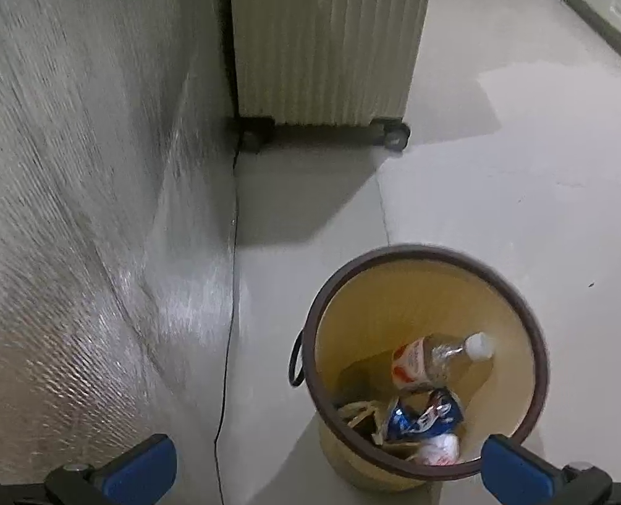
Q1. Tell which is farther away: point 214,455 or point 132,248. Return JSON.
A1. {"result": "point 214,455"}

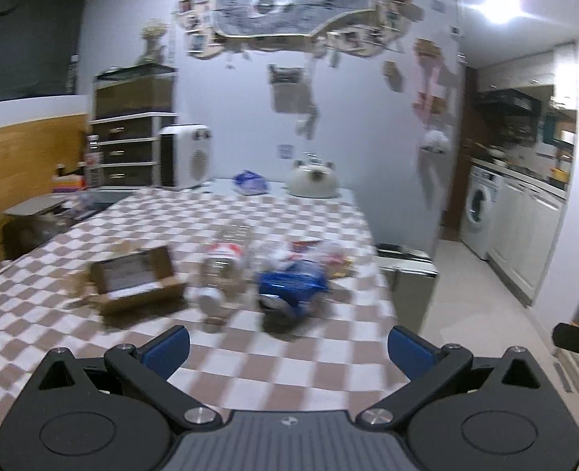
Q2. Tell which is farther away: point 81,244 or point 457,323. Return JSON.
A2. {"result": "point 457,323"}

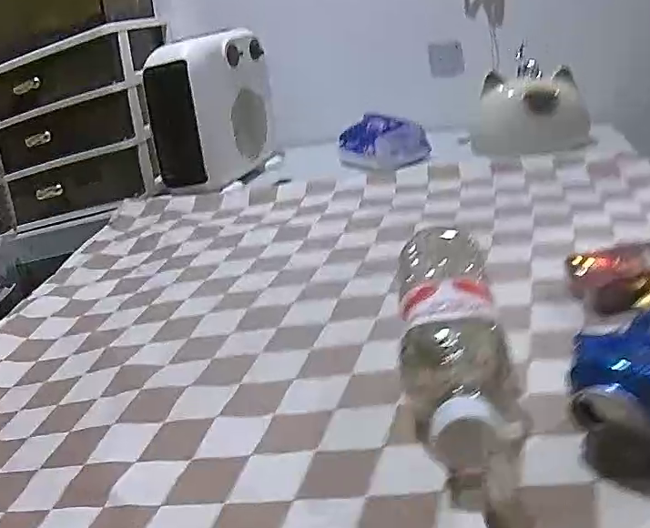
Q3. Tell which is farther away: point 147,379 or point 646,76. Return JSON.
A3. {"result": "point 646,76"}

